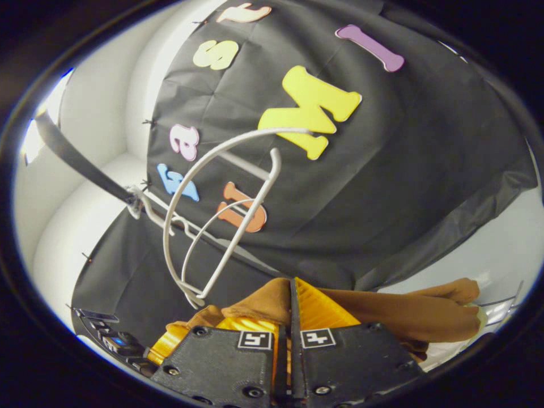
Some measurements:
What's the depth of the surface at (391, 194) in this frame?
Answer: 696 mm
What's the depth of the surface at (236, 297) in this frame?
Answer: 890 mm
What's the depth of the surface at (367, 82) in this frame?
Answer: 454 mm
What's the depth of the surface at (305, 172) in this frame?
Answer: 748 mm
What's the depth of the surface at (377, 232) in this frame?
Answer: 833 mm
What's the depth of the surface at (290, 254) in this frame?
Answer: 1103 mm
